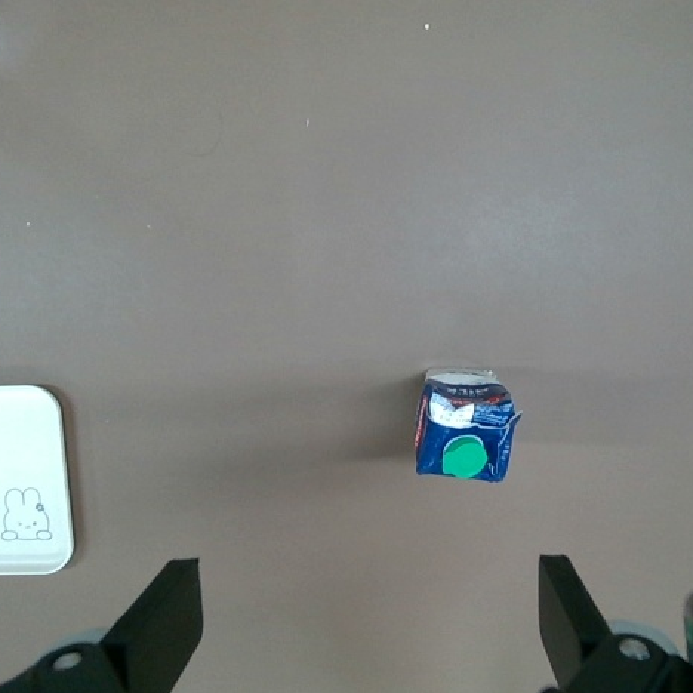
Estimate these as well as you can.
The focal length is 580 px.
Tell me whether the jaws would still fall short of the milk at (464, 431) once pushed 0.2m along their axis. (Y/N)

Y

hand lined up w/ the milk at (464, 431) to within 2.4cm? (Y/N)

N

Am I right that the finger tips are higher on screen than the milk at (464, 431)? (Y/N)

N

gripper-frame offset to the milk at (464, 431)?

right: 0.055m, down: 0.025m, forward: 0.260m

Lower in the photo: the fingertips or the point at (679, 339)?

the fingertips

